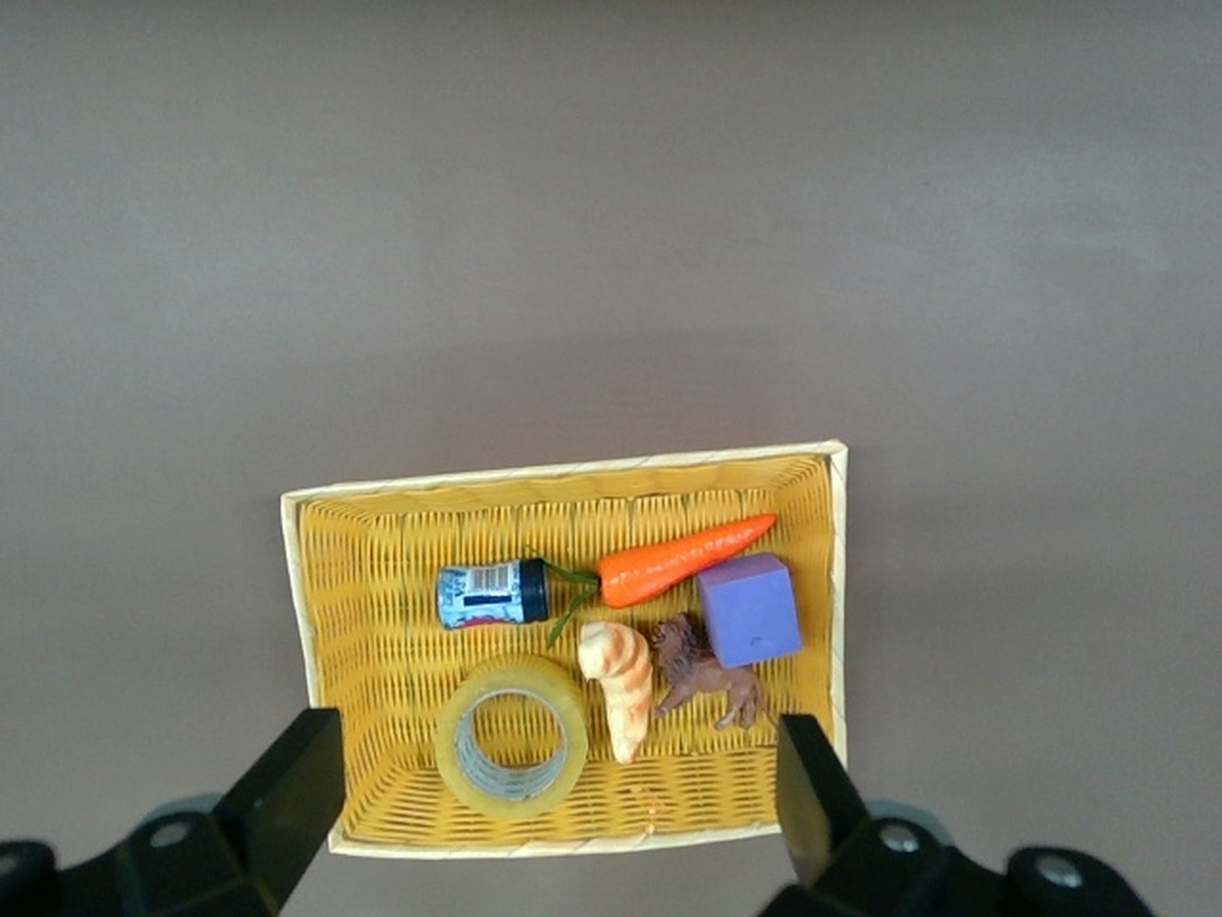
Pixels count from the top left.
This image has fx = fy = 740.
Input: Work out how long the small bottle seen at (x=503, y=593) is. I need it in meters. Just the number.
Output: 0.078
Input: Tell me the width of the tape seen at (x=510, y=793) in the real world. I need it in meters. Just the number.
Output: 0.109
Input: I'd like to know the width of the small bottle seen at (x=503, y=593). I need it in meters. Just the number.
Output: 0.040
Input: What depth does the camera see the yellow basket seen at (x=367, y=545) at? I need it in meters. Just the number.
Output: 0.565
